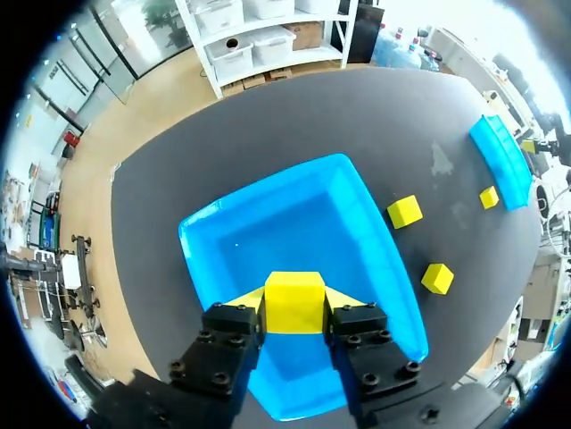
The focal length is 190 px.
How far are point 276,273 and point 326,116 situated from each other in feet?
0.798

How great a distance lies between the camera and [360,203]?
0.537 ft

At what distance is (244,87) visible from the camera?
116.3 cm

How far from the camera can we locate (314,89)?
272 mm

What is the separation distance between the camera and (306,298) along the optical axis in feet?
0.326

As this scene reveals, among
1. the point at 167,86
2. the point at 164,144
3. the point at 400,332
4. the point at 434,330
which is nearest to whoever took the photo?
the point at 400,332

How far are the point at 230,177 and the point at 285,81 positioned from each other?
211 mm

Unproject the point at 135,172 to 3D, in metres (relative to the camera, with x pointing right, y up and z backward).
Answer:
(-0.287, 0.084, -0.241)

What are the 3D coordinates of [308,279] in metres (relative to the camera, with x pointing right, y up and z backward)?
(0.009, -0.037, -0.111)

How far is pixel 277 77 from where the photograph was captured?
1177 mm

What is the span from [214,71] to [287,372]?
1610 mm

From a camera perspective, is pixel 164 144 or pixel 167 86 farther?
pixel 167 86

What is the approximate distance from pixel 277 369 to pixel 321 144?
0.993 ft

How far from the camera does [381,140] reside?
0.247m

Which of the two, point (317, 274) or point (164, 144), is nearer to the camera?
point (317, 274)

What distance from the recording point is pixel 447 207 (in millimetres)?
222

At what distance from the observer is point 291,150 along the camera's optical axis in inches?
9.60

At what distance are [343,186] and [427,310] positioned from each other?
0.212m

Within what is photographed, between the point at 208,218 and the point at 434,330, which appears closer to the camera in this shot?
the point at 208,218

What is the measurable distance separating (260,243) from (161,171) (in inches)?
8.21

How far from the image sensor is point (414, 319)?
0.432 feet

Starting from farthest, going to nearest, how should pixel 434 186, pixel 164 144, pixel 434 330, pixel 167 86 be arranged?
1. pixel 167 86
2. pixel 164 144
3. pixel 434 186
4. pixel 434 330

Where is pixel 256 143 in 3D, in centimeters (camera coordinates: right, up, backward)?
(-5.3, 10.6, -24.8)
